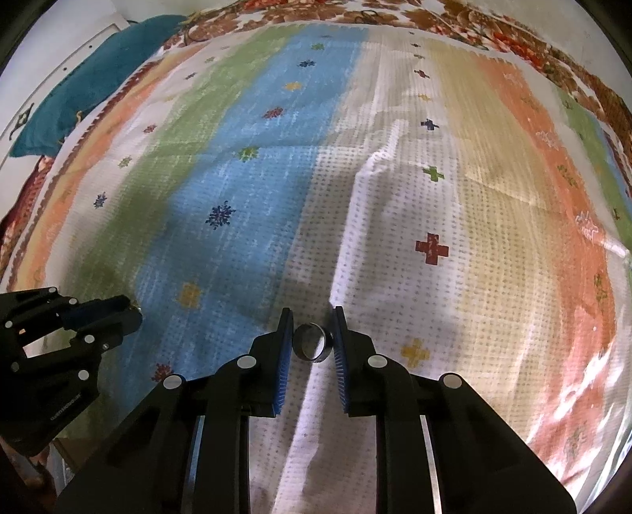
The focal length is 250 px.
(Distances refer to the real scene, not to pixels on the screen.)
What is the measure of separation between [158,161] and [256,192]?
139 mm

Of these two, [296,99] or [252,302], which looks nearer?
[252,302]

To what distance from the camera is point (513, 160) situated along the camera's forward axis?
14.9 centimetres

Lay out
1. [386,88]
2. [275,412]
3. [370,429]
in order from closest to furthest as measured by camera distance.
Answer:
1. [275,412]
2. [370,429]
3. [386,88]

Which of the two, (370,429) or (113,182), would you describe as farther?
(113,182)

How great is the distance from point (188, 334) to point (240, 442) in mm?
102

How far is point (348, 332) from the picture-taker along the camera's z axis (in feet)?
0.322

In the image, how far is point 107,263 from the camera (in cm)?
15.9

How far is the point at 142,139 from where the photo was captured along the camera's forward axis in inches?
8.85

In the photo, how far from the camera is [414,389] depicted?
6.4 centimetres

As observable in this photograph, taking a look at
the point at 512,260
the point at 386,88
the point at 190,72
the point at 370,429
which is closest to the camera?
the point at 370,429

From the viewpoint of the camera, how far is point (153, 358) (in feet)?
0.414

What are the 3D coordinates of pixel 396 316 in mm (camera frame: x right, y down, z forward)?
(42, 31, 120)

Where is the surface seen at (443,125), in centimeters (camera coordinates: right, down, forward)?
(11.0, -11.4, 16.8)

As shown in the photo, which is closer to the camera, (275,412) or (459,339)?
(275,412)

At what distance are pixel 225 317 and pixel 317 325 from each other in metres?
0.055

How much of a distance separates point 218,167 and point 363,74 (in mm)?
187

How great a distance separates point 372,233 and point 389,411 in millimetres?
100

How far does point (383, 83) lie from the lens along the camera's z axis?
202 mm

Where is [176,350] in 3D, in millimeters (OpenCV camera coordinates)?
(-88, 58, 128)

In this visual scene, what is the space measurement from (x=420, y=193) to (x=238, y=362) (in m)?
0.139

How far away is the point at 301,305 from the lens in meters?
0.129

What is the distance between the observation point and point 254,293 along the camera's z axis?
0.444ft
